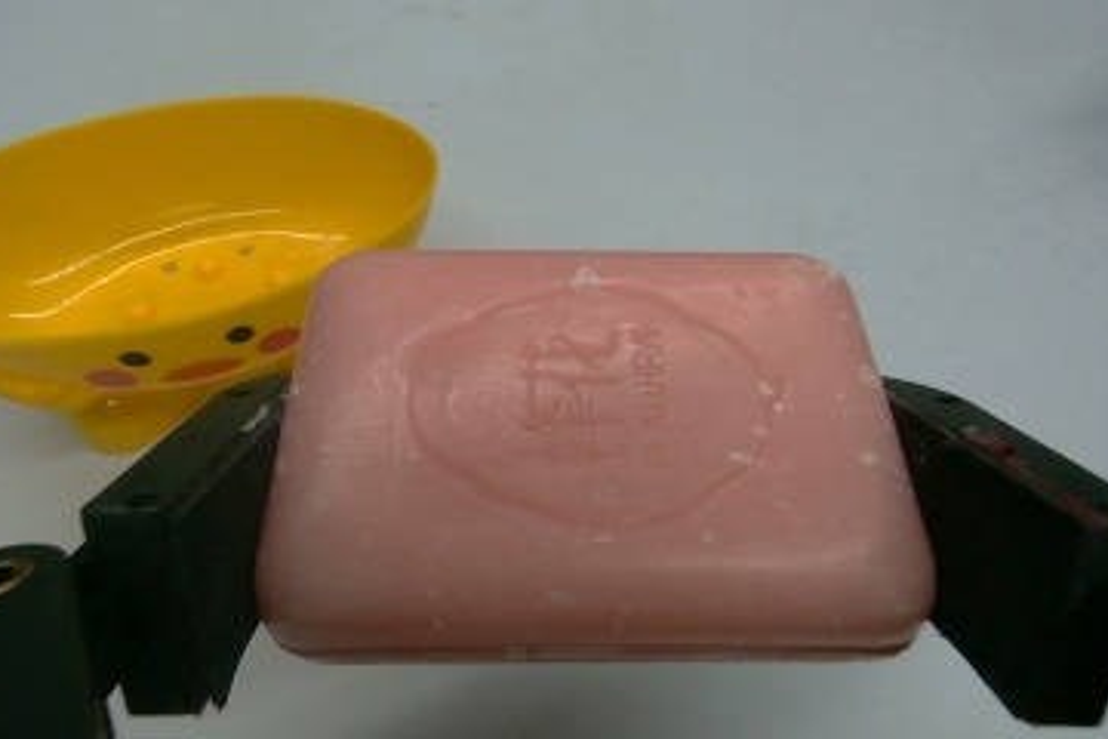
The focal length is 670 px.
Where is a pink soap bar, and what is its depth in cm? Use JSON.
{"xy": [592, 475], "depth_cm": 7.4}
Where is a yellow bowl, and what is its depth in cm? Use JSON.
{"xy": [93, 269], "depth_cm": 17.3}
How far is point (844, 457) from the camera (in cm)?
7.6
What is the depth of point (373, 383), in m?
0.080
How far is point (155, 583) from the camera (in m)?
0.061
